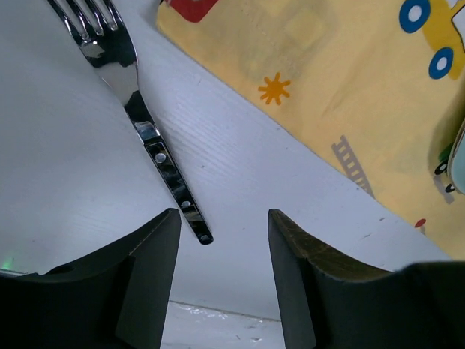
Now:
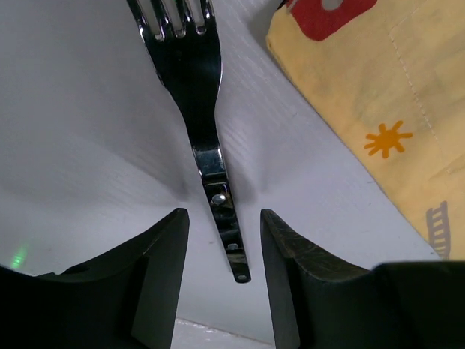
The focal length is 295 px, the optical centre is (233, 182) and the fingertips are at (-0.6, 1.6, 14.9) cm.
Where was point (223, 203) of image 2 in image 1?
[165, 160]
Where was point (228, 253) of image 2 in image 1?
[184, 212]
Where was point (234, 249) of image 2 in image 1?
[187, 207]
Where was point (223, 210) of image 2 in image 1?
[167, 168]
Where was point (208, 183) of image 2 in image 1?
[148, 144]
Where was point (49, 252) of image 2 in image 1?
[34, 243]
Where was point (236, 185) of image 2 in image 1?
[173, 147]
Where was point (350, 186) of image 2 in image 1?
[264, 135]
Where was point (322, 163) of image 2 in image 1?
[234, 117]
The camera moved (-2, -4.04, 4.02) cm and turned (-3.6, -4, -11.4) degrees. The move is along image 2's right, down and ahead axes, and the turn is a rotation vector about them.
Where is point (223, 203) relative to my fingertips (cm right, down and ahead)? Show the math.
Match in image 1: (165, 160)
Lens distortion: small
Without the rotation = (165, 160) rotated by (3.6, 4, 11.4) degrees = (193, 131)
Disparity in y = 131 - 203 = -72 px
Pixels from centre = 131 - 182 = -51 px
Depth = (focal length · move down - pixels from centre · move ahead) / disparity = (295 · (-4.04) - (-51) · 4.02) / (-72) = (-1191.8 - (-205.02)) / (-72) = -986.78 / (-72) = 13.7 cm
Right of the camera = (x - centre x) · depth / focal length = (223 - 233) · 13.7 / 295 = -0.5 cm
Down from the camera = (y - centre y) · depth / focal length = (203 - 182) · 13.7 / 295 = 1.0 cm
Offset = (right, down, depth) - fingertips = (-0.5, 1.0, 13.7) - (-0.6, 1.6, 14.9) = (0.1, -0.6, -1.2) cm
Is that point where the fingertips would close? maybe
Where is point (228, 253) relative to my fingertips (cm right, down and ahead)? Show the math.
Match in image 1: (184, 212)
Lens distortion: small
Without the rotation = (184, 212) rotated by (3.6, 4, 11.4) degrees = (202, 185)
Disparity in y = 185 - 253 = -68 px
Pixels from centre = 185 - 182 = 3 px
Depth = (focal length · move down - pixels from centre · move ahead) / disparity = (295 · (-4.04) - 3 · 4.02) / (-68) = (-1191.8 - 12.06) / (-68) = -1203.86 / (-68) = 17.7 cm
Right of the camera = (x - centre x) · depth / focal length = (228 - 233) · 17.7 / 295 = -0.3 cm
Down from the camera = (y - centre y) · depth / focal length = (253 - 182) · 17.7 / 295 = 4.3 cm
Offset = (right, down, depth) - fingertips = (-0.3, 4.3, 17.7) - (-0.6, 1.6, 14.9) = (0.3, 2.7, 2.8) cm
Is that point where the fingertips would close? no
